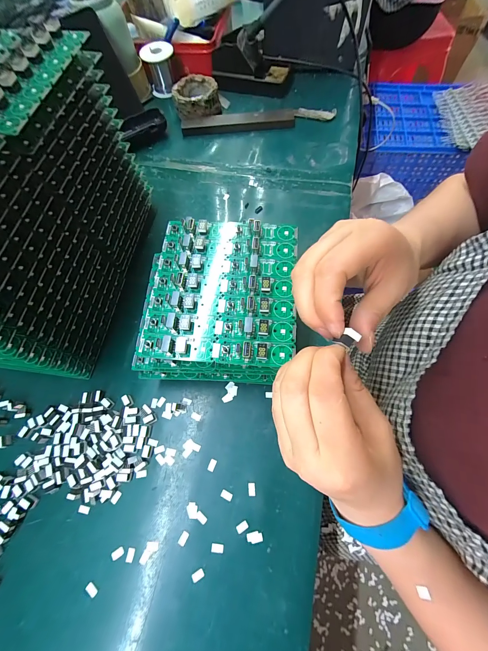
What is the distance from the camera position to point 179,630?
236mm

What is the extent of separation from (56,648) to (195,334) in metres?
0.309

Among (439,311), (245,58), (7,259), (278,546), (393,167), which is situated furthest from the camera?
(393,167)

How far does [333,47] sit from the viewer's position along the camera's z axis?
1.644ft

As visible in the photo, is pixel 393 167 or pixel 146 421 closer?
pixel 146 421

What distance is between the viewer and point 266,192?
43.2cm

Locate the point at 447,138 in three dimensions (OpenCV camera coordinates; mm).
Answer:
(674, -620, 866)

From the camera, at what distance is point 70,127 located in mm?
259

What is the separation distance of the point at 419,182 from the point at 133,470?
126.4cm

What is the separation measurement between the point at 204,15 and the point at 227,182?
0.367 m

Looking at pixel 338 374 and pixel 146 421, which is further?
pixel 146 421

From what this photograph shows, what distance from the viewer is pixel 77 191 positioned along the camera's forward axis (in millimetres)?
285

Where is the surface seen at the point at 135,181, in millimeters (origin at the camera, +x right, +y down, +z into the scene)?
(-159, -210, 380)

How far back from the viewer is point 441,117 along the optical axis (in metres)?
0.904

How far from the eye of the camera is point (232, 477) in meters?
0.281

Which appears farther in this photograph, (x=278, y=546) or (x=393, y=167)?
(x=393, y=167)

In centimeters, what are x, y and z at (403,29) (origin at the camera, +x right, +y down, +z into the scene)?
(60.0, -111.7, 98.3)

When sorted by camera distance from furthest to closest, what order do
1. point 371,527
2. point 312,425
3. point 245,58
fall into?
point 245,58
point 371,527
point 312,425

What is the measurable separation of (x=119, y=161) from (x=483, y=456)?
0.468 metres

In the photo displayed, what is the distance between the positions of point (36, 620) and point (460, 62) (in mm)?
2517

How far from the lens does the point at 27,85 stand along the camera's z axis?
0.221 meters

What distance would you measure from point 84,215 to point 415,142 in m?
1.104

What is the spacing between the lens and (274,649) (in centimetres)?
22.5
